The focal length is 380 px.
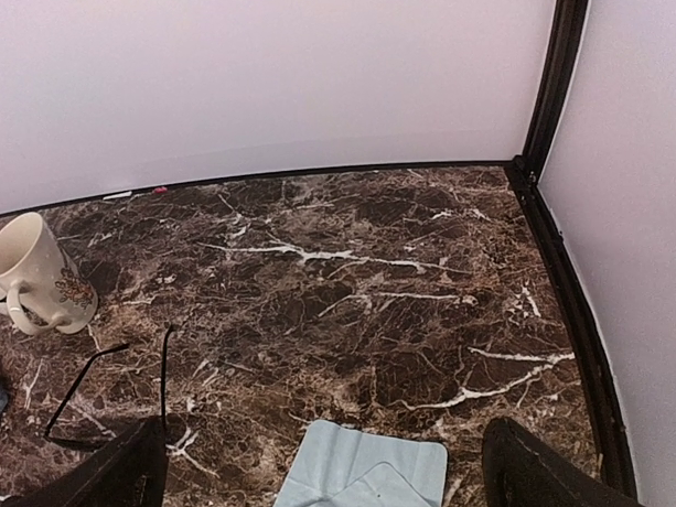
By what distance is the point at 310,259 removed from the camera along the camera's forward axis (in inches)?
17.12

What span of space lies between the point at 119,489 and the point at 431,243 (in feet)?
1.342

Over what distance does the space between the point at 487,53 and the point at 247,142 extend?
0.353 metres

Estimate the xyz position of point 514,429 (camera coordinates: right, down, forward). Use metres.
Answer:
(0.045, 0.044, 0.082)

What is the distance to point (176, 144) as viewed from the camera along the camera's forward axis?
513mm

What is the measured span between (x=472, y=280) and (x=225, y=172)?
0.390 metres

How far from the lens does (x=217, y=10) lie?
36.3cm

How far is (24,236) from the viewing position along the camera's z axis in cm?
33.1

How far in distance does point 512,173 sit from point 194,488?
57.5 cm

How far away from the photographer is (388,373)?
34.3 cm

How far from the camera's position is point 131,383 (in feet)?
1.139

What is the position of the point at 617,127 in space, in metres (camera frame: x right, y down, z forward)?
(0.316, -0.141, 0.331)

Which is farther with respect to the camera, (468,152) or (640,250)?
(468,152)

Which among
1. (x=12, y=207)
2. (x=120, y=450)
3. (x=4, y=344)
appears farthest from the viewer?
(x=12, y=207)

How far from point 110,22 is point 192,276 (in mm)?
344

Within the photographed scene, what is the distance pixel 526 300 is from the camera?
377 mm

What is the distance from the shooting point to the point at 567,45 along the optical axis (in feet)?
1.217

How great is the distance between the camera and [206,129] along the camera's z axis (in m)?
0.495

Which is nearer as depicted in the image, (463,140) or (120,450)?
(120,450)

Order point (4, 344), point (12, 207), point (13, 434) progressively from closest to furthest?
point (13, 434)
point (4, 344)
point (12, 207)

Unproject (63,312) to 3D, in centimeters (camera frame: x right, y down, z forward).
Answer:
(-31.7, 6.9, 35.4)

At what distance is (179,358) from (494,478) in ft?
1.159

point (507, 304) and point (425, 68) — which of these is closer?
point (507, 304)
